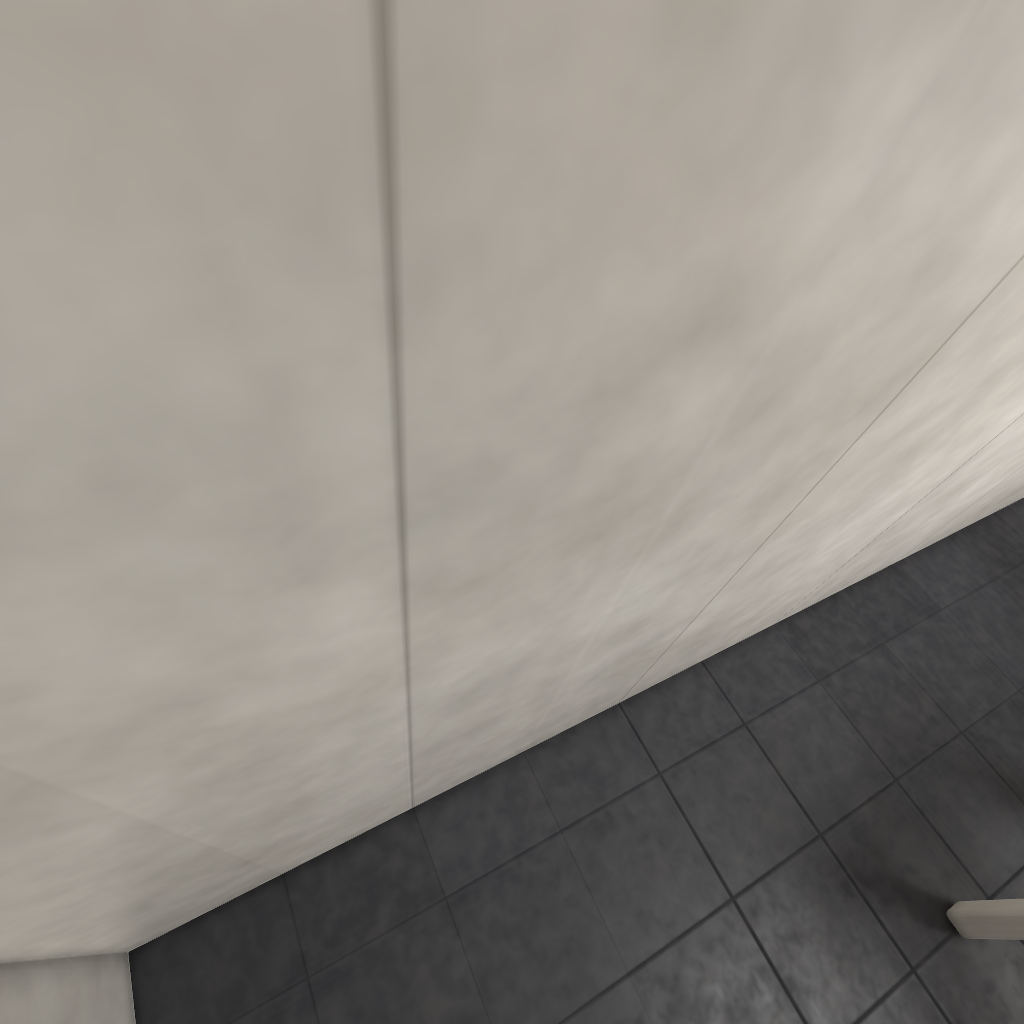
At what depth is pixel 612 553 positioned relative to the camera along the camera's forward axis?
24.89 inches

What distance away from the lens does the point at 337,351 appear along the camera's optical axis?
0.261 m

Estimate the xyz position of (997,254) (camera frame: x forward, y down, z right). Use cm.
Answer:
(49.3, -22.4, 42.2)

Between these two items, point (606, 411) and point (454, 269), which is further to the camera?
point (606, 411)

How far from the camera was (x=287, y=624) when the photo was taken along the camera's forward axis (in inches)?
16.95

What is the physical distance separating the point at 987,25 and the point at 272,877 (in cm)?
158.8

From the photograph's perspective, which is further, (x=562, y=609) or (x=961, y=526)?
(x=961, y=526)

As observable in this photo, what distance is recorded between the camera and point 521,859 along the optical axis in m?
1.318

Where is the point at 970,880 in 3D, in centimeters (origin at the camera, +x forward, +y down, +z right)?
(142.2, 92.5, 115.0)

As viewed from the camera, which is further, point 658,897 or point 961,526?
point 961,526

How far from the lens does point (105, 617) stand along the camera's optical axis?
0.330m

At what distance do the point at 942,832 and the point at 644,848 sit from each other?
81.4 centimetres

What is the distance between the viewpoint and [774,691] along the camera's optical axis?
1.650 metres

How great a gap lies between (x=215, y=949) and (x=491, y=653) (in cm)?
101.8

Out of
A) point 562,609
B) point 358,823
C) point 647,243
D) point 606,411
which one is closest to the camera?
point 647,243

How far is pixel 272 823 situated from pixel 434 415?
32.57 inches

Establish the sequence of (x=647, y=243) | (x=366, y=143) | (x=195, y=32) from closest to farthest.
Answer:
(x=195, y=32) → (x=366, y=143) → (x=647, y=243)

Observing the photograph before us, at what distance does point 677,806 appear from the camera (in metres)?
1.431

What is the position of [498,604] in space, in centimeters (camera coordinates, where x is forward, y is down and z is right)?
(59.5, 9.7, -1.4)

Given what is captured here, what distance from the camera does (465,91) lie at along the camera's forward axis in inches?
7.93

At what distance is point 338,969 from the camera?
116.1 cm

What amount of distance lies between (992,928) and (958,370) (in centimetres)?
134.8

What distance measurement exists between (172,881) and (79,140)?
1047 mm
